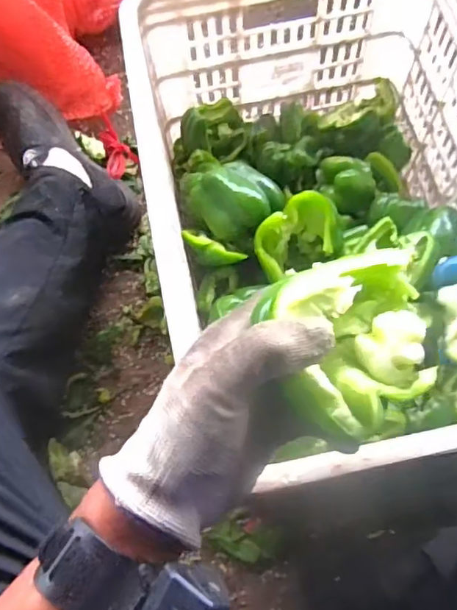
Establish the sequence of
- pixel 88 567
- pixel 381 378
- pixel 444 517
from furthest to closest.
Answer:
pixel 444 517, pixel 381 378, pixel 88 567

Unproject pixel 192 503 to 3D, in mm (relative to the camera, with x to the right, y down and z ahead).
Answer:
(-18, 98, 273)

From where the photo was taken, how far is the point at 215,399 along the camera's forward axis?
25.7 centimetres

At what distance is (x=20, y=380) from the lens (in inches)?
20.22

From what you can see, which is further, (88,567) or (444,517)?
(444,517)

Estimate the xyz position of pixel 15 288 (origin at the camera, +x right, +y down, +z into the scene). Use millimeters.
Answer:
(-212, -16, 549)

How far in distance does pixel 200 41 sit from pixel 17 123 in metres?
0.293

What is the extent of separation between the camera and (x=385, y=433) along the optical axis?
508 millimetres

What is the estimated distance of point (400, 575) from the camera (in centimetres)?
49.5

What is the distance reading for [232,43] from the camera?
65.4 centimetres

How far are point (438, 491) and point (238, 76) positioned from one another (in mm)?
540

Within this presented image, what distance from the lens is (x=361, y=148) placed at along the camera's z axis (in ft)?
2.326

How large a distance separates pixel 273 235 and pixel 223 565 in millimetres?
391

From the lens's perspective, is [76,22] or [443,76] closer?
[443,76]

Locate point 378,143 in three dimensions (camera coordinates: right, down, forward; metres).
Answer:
(0.191, -0.204, 0.699)

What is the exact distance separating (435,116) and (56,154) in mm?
482

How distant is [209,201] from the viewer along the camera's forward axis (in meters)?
0.625

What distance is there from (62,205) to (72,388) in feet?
0.767

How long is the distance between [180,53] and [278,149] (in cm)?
16.4

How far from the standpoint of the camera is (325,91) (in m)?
0.753

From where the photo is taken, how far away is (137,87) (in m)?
0.543

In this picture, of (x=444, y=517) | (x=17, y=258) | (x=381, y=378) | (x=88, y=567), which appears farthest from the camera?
(x=17, y=258)

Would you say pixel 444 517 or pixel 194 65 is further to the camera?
pixel 194 65
